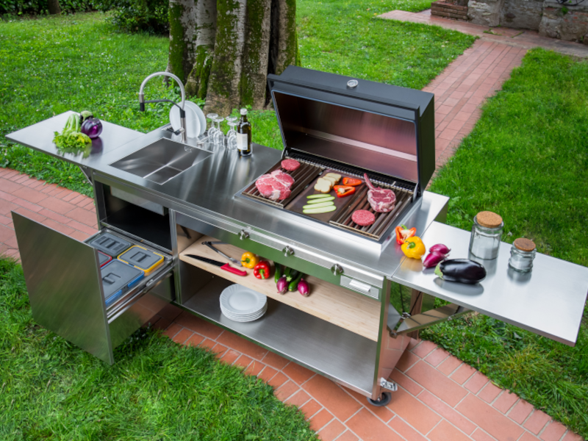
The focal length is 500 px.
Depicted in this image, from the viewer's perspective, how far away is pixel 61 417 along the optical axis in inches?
119

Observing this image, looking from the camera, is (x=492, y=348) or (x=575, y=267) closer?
(x=575, y=267)

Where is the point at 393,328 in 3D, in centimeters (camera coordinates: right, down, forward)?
(56, 61, 284)

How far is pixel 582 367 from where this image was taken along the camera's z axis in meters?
3.38

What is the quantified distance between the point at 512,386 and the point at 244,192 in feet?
7.11

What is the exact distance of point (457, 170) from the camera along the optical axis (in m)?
5.60

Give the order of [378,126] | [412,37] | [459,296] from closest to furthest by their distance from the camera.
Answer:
[459,296], [378,126], [412,37]

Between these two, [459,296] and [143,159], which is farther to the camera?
[143,159]

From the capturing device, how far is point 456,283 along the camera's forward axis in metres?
2.42

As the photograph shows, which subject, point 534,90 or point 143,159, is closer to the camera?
point 143,159

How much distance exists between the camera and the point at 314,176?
330 cm

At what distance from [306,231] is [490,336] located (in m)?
1.80

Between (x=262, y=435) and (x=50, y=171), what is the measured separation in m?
4.05

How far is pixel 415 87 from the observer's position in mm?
7586

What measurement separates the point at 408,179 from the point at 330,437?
163cm

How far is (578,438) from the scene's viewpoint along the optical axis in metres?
3.00

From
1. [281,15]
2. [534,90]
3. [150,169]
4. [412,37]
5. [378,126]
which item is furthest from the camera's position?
[412,37]

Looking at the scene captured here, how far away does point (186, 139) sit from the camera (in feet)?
12.1

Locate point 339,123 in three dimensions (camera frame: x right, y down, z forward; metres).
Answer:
(0.29, -0.63, 3.26)

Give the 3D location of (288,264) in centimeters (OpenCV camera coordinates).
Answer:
(-3, 25, 282)

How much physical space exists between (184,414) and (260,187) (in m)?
1.46

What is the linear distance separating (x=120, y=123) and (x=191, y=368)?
13.3 feet

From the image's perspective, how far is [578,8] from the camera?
10016mm
